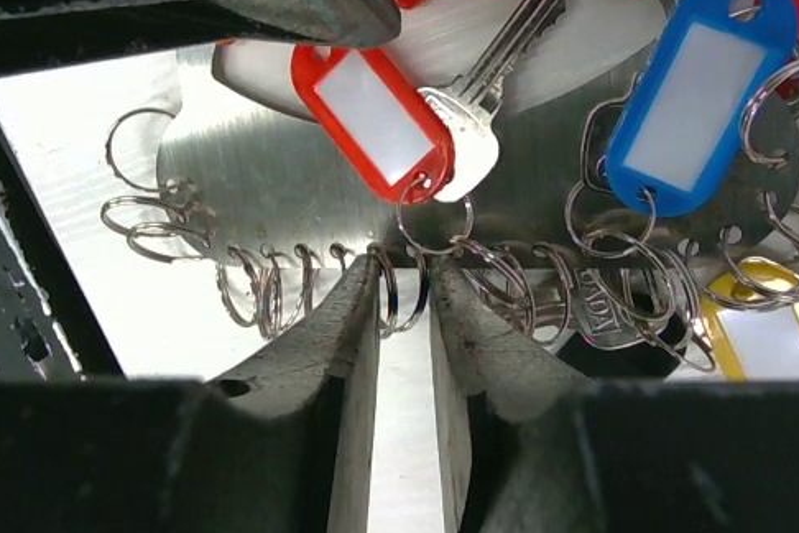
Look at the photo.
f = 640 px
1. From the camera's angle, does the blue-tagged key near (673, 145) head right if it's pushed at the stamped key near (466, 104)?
No
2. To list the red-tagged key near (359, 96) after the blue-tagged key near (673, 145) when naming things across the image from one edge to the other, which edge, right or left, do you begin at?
Right
